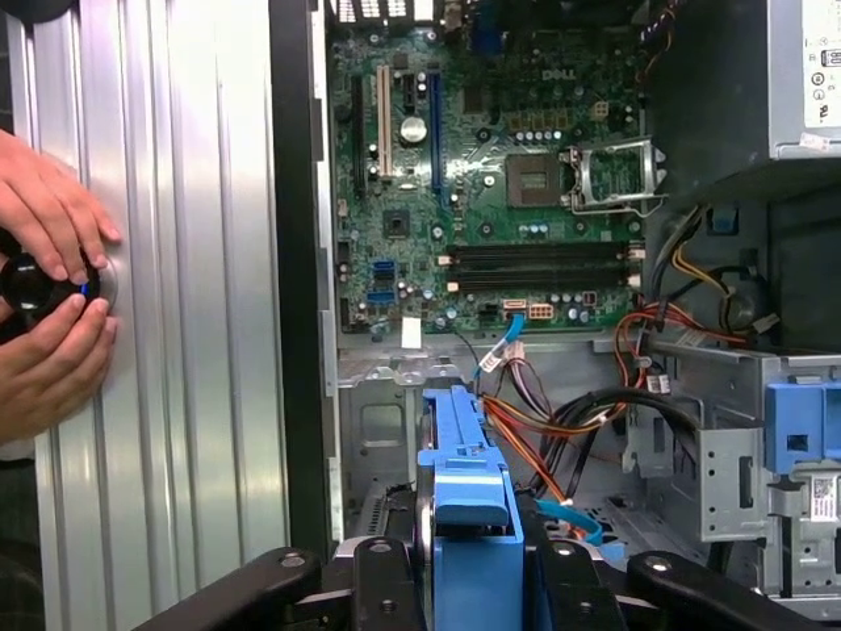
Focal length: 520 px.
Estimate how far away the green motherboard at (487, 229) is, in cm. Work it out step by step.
Physical size ≈ 21.7 cm
Edge pixels: (487, 57), (487, 329)
Size in the image = 329 - 57 = 272 px
Depth = focal length · physical size / size in the image = 520 · 21.7 / 272 = 41.5 cm
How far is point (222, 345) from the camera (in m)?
0.440
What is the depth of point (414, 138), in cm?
40.9
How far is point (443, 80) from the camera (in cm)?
41.3
